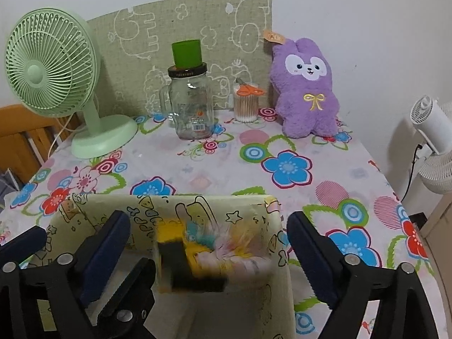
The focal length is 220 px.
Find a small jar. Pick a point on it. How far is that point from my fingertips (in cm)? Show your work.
Where the fingertips would meet: at (209, 214), depth: about 12.9 cm
Small jar: at (246, 107), depth: about 44.8 cm
Ahead = object depth - fingertip depth = 44.8 - 12.9 = 31.9 cm
Right of the fingertips: about 7.9 cm
Down from the fingertips: about -13.6 cm
Straight-line distance = sqrt(ahead^2 + right^2 + down^2) = sqrt(31.9^2 + 7.9^2 + (-13.6)^2) = 35.6 cm
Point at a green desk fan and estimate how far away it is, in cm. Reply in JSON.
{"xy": [52, 50], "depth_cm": 25.4}
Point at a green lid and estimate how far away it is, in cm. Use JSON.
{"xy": [187, 52], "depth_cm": 34.5}
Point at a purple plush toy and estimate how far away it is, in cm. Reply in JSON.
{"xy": [301, 74], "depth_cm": 37.6}
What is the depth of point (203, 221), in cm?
17.7
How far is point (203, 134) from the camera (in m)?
0.421
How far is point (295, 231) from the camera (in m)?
0.102
